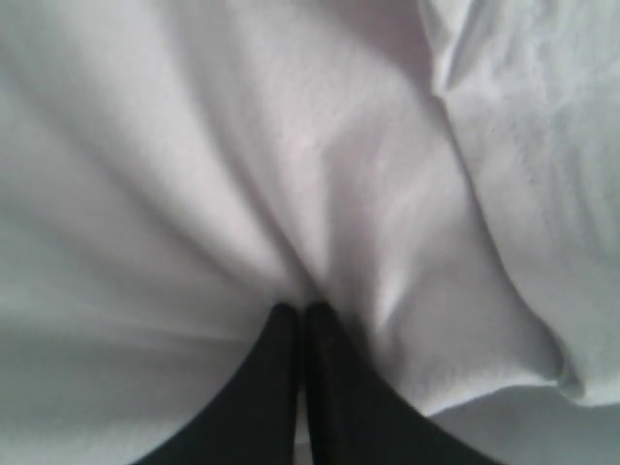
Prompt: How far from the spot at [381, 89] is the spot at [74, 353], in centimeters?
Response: Around 9.4 cm

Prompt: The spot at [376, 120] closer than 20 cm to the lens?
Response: Yep

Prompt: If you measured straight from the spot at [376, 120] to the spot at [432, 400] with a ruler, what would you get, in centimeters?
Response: Around 6.8 cm

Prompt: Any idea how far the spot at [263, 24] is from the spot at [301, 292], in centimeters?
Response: Around 6.0 cm

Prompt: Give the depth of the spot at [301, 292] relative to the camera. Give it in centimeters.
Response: Around 11.4 cm

